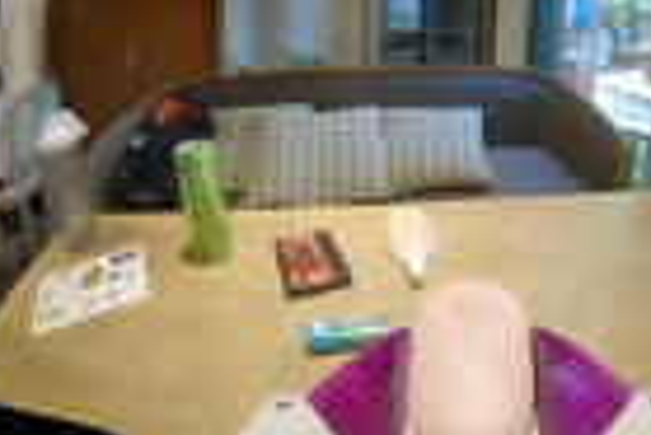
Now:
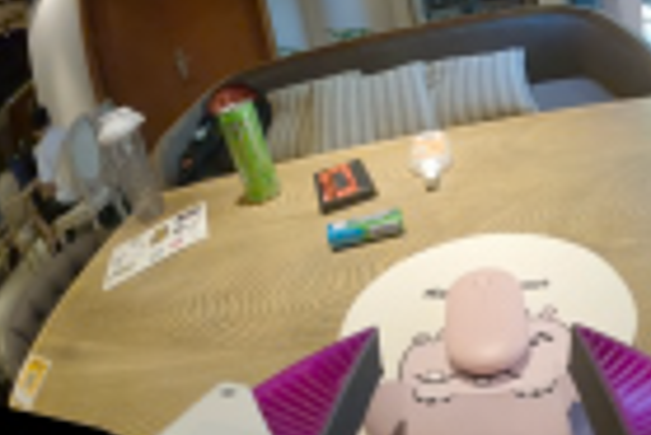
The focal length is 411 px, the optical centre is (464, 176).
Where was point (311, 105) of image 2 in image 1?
[256, 133]
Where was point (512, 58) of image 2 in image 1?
[470, 118]
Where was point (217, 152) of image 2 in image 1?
[153, 167]
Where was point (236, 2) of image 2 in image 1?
[195, 2]
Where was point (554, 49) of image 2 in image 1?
[513, 114]
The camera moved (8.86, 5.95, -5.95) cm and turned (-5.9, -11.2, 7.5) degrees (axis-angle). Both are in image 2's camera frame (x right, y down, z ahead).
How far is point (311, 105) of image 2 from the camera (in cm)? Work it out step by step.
Match in image 1: (256, 133)
Lens distortion: too large to triangulate
Estimated depth ≈ 143.8 cm
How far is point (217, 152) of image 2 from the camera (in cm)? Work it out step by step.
Match in image 1: (153, 167)
Lens distortion: too large to triangulate
Estimated depth ≈ 132.3 cm
